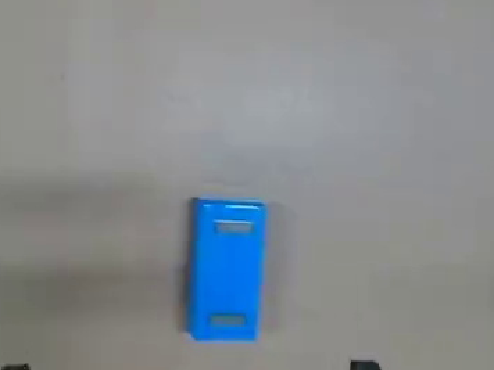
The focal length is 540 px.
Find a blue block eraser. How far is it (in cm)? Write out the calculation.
Position in the image: (228, 226)
Endpoints: (224, 339), (229, 200)
Apparent size = sqrt((229 - 224)^2 + (339 - 200)^2) = 139 px
Actual size ≈ 10.7 cm
Distance from the camera = focal length * actual size / apparent size = 540 * 10.7 / 139 = 41.6 cm
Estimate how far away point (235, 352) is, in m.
0.446
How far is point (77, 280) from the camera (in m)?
0.429
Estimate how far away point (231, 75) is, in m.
0.432
